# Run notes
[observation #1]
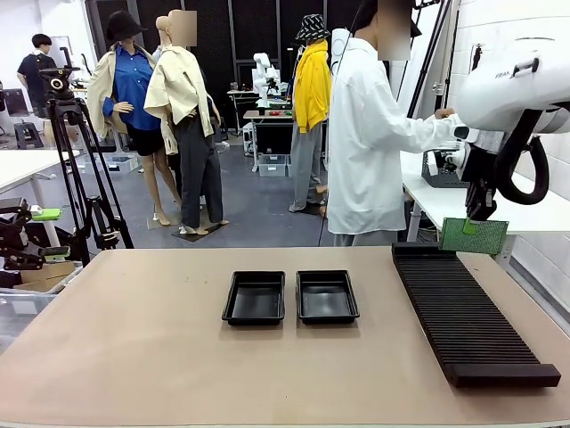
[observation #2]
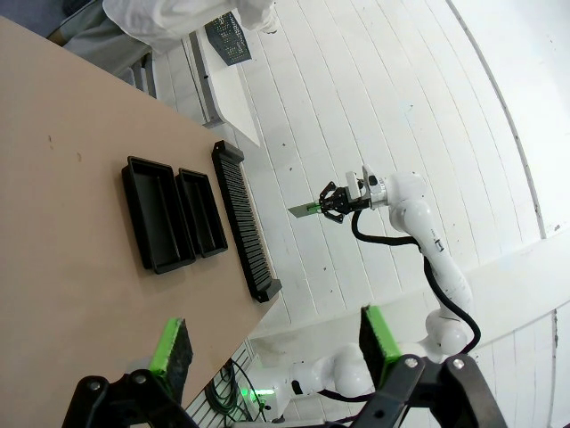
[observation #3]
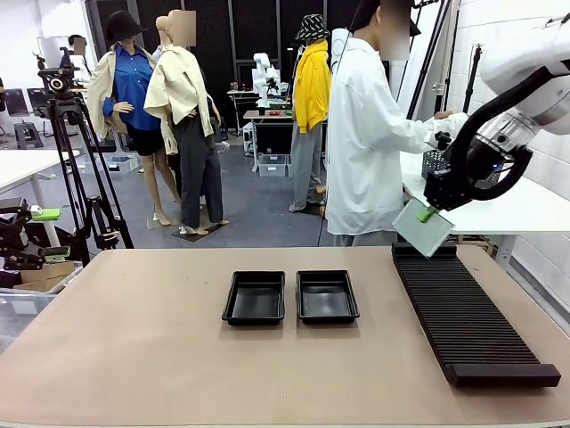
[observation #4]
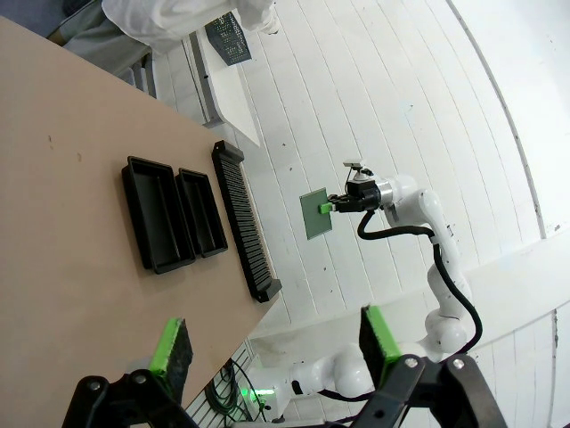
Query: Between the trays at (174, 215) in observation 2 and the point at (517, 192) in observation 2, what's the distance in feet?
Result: 7.0
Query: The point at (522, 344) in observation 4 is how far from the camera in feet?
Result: 5.5
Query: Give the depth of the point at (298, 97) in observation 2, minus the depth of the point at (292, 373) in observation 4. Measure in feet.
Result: 3.9
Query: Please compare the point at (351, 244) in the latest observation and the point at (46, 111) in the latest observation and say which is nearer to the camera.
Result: point at (46, 111) in the latest observation
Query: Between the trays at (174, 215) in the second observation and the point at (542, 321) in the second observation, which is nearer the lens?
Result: trays at (174, 215) in the second observation
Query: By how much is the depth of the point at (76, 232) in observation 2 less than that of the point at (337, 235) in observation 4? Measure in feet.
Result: 5.6
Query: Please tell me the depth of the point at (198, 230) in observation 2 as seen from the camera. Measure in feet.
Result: 2.3
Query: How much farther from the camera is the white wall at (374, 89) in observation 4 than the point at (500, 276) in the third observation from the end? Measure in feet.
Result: 1.0
